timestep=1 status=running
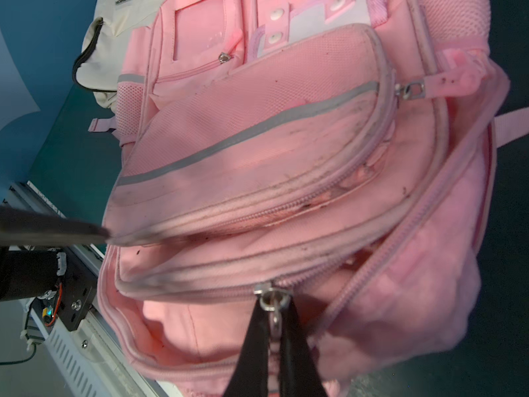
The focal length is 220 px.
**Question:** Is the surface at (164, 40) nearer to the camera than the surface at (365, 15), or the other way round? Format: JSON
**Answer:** {"answer": "surface at (365, 15)"}

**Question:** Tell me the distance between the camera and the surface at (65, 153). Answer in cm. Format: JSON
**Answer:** {"answer_cm": 45.5}

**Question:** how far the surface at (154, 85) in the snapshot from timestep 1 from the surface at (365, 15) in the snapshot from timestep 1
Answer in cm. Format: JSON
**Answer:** {"answer_cm": 21.7}

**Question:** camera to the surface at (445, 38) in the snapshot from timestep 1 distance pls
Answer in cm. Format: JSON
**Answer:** {"answer_cm": 12.1}

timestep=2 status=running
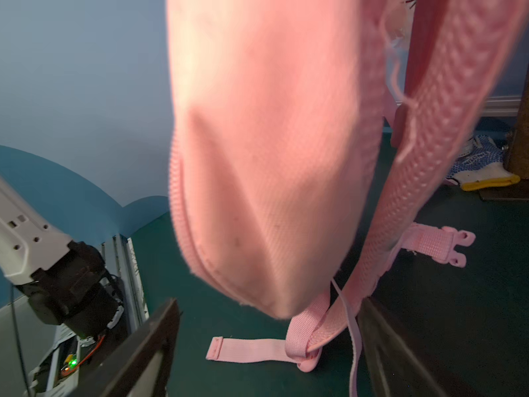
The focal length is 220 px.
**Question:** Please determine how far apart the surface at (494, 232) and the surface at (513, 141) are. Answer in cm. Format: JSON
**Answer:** {"answer_cm": 14.7}

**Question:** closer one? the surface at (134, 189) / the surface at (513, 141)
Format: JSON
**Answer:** {"answer": "surface at (513, 141)"}

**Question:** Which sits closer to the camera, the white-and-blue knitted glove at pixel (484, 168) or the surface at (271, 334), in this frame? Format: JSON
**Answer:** {"answer": "surface at (271, 334)"}

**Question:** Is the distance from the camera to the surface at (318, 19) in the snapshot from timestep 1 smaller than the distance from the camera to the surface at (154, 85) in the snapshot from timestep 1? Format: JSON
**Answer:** {"answer": true}

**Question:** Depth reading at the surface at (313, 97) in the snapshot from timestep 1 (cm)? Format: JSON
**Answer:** {"answer_cm": 11.8}

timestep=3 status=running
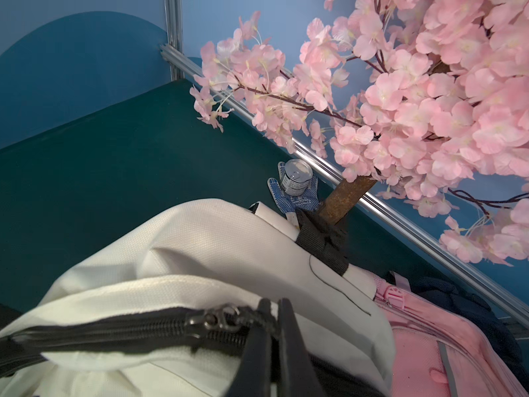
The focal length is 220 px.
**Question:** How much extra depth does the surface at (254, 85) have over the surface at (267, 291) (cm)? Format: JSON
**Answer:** {"answer_cm": 15.7}

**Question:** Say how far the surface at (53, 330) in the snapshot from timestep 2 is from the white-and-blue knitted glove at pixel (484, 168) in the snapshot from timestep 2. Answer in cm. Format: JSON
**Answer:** {"answer_cm": 84.6}

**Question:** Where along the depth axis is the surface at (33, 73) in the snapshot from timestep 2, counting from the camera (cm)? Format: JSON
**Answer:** {"answer_cm": 42.3}

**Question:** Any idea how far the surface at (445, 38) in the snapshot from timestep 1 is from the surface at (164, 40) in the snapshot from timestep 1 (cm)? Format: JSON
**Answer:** {"answer_cm": 26.9}

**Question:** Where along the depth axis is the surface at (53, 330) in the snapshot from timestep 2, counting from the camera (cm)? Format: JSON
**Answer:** {"answer_cm": 42.5}

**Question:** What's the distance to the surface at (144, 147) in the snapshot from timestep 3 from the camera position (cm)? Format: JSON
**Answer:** {"answer_cm": 59.7}

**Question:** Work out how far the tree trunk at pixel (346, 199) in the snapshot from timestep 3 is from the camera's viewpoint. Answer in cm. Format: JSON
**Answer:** {"answer_cm": 47.1}

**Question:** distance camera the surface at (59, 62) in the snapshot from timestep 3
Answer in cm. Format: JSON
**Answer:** {"answer_cm": 51.1}

